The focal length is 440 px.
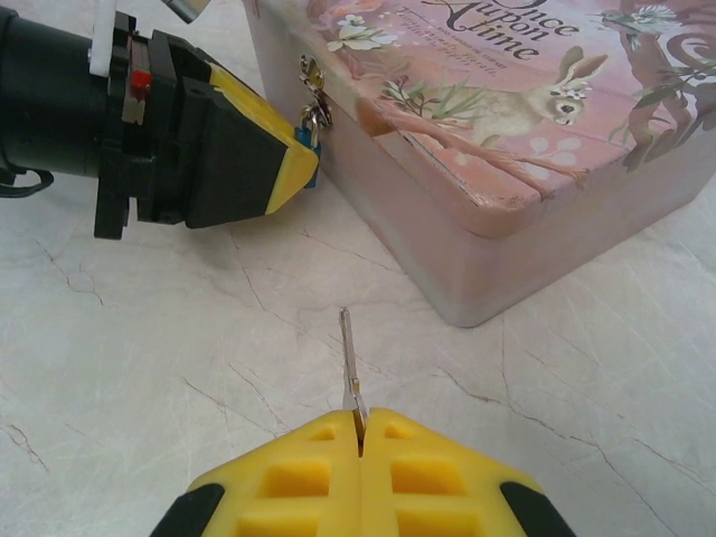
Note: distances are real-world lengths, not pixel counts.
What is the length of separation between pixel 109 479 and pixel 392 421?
15.6cm

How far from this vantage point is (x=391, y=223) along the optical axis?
21.4cm

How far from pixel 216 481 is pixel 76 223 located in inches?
10.21

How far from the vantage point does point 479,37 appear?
0.198m

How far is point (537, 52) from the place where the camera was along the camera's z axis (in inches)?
7.40

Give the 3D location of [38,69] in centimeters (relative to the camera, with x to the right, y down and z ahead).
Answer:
(-11.4, -7.3, 15.9)

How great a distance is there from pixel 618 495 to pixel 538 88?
159 mm

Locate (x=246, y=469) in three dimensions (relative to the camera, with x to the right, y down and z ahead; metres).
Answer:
(-0.017, 0.031, 0.068)

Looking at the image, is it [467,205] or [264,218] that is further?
[264,218]

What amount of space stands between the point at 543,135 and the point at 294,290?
0.135 meters

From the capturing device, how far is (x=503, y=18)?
0.206 metres

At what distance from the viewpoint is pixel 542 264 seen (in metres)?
0.191

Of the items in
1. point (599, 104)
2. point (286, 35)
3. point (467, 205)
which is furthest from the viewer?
point (286, 35)

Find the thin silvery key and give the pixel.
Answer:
(349,364)

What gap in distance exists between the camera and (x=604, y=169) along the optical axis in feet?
0.497

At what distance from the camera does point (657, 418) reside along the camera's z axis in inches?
7.06

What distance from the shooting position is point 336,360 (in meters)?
0.204

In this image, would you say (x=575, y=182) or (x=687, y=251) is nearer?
(x=575, y=182)
